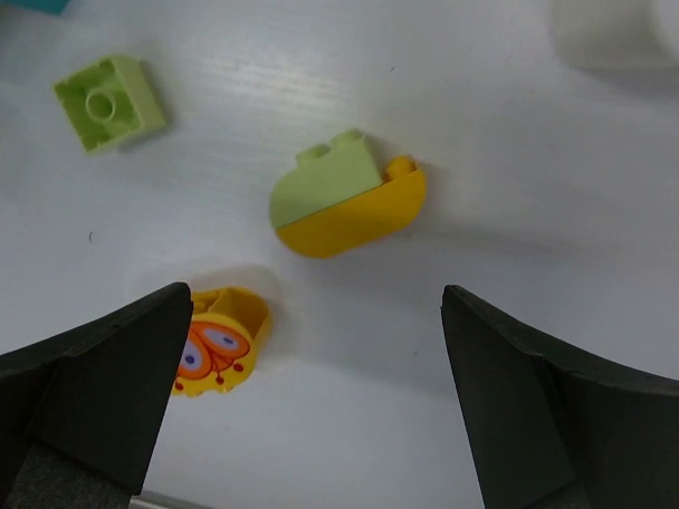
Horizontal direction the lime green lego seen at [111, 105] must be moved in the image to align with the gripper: right.
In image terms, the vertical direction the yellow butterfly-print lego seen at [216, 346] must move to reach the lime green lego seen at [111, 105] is up.
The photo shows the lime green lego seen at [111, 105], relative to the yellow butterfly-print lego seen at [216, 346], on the left.
